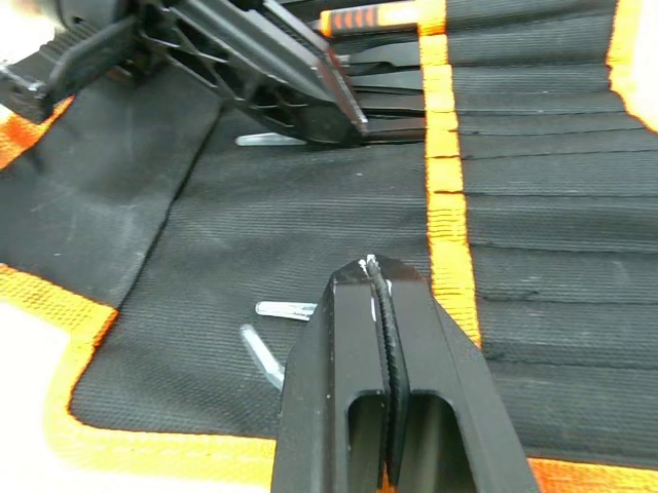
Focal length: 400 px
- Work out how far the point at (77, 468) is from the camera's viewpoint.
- 8.5 cm
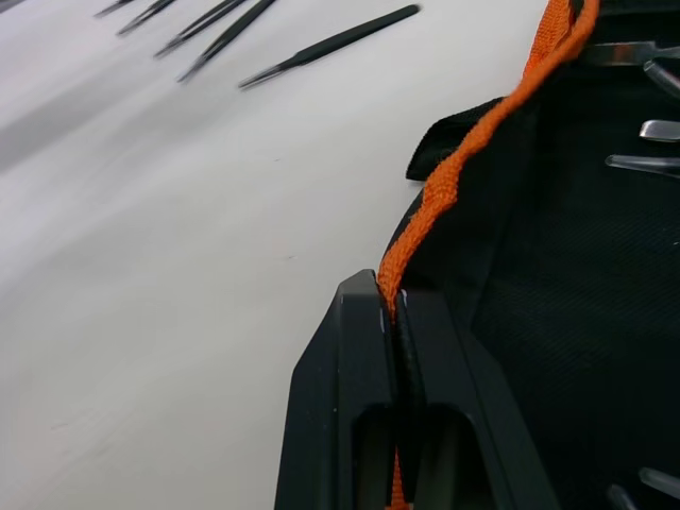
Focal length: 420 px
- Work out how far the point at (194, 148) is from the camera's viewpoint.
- 22.3 cm
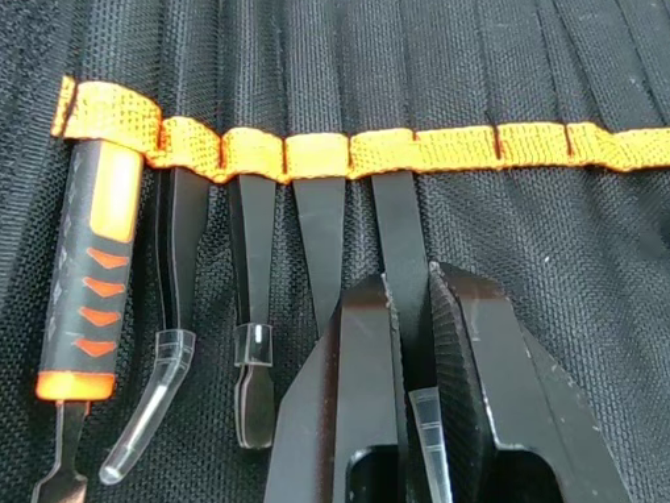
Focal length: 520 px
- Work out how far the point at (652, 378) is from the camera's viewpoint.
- 10.1 cm
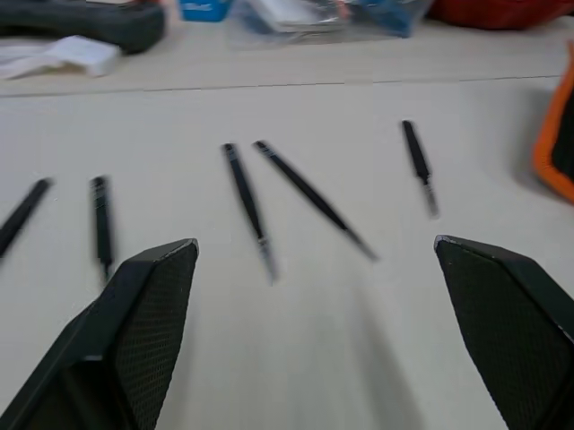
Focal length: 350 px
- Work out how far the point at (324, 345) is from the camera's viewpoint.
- 14.3 cm
